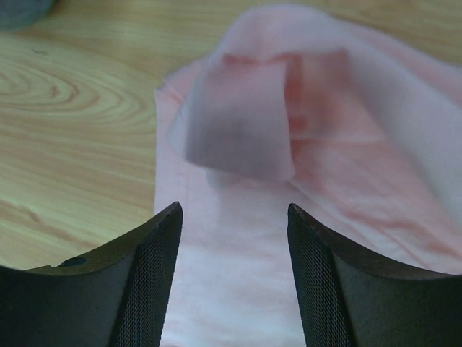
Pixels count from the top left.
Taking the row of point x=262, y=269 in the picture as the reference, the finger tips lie above it.
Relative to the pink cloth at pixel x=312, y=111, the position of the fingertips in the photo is lower.
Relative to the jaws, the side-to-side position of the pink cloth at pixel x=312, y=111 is 44 millimeters right.
